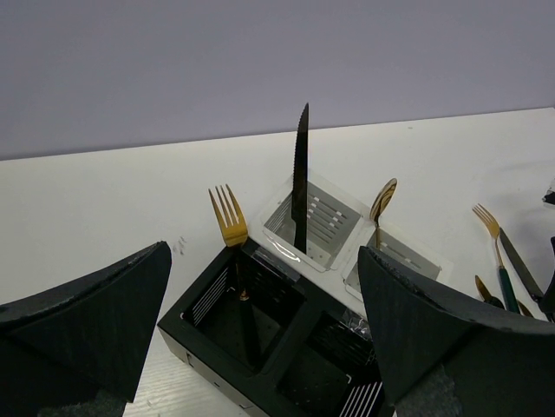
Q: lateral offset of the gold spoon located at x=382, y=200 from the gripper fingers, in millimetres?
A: Right 104 mm
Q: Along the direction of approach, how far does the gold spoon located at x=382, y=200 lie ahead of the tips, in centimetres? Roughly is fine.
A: 13 cm
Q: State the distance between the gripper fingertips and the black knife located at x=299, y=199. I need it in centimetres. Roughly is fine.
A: 21 cm
